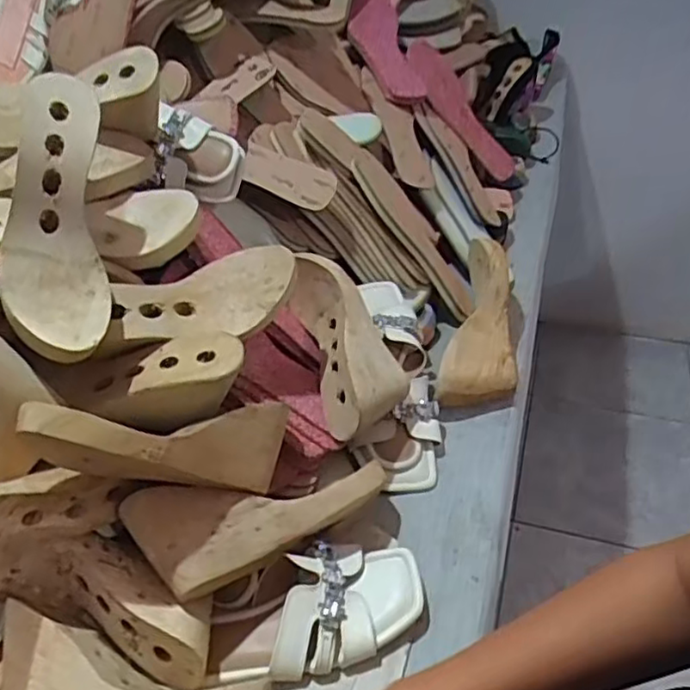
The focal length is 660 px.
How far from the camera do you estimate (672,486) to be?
1.512 meters

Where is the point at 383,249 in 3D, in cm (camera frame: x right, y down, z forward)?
(4.5, -11.2, 77.7)

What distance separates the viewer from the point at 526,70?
1.081 metres

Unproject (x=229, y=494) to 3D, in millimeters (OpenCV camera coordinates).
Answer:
(-96, 123, 544)

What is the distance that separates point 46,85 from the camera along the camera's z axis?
0.518 m

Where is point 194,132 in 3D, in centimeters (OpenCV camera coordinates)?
(-15.2, -21.5, 66.5)

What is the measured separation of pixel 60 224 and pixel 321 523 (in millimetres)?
325

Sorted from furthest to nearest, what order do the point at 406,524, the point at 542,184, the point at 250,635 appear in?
the point at 542,184, the point at 406,524, the point at 250,635

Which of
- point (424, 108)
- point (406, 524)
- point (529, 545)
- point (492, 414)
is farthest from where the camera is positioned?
point (529, 545)

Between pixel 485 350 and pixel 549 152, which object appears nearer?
pixel 485 350

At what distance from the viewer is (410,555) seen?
573 millimetres

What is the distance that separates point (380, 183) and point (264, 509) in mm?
422

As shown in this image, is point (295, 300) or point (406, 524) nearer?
point (406, 524)

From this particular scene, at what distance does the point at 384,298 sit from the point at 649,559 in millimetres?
429

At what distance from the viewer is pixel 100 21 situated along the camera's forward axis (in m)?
0.697

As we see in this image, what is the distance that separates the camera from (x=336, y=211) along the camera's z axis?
29.61 inches

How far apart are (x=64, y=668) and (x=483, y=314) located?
0.533 m

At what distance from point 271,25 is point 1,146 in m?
0.350

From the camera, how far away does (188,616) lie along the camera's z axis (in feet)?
1.657

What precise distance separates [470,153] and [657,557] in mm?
659

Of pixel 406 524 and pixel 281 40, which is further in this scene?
pixel 281 40

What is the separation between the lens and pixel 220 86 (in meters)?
0.746

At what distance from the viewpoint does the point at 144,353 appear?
1.862 feet
